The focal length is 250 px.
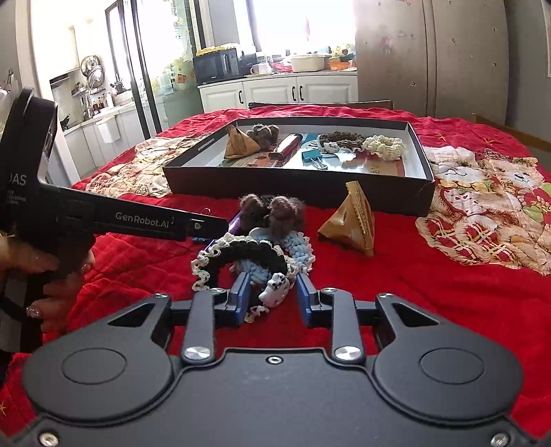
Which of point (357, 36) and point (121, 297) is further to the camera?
point (357, 36)

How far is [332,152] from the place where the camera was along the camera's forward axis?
14.09 inches

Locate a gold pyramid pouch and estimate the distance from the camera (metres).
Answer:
(353,224), 0.194 metres

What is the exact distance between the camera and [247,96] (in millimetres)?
1901

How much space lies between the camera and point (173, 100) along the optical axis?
191.5 cm

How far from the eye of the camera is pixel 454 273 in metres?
0.161

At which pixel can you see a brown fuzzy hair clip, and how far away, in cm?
(272, 211), 20.8 cm

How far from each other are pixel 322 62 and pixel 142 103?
1434 millimetres

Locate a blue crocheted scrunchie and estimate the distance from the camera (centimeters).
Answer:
(299, 249), 20.1 centimeters

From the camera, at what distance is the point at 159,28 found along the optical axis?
163.0cm

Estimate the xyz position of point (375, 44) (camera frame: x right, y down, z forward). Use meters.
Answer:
(0.536, -0.903, 1.051)

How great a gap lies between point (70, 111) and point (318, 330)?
14.504ft

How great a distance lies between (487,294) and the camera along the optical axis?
0.136m

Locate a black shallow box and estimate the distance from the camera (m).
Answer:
[418, 193], 0.213 m

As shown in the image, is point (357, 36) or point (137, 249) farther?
point (357, 36)

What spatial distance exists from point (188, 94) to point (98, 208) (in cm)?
229.7

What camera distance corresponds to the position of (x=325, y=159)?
346mm

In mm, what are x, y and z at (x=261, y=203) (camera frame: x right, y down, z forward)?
(-11, -11, 222)

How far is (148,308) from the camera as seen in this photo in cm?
7.7

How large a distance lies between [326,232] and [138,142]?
276.8 cm

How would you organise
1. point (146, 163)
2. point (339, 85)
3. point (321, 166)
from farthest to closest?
1. point (339, 85)
2. point (146, 163)
3. point (321, 166)
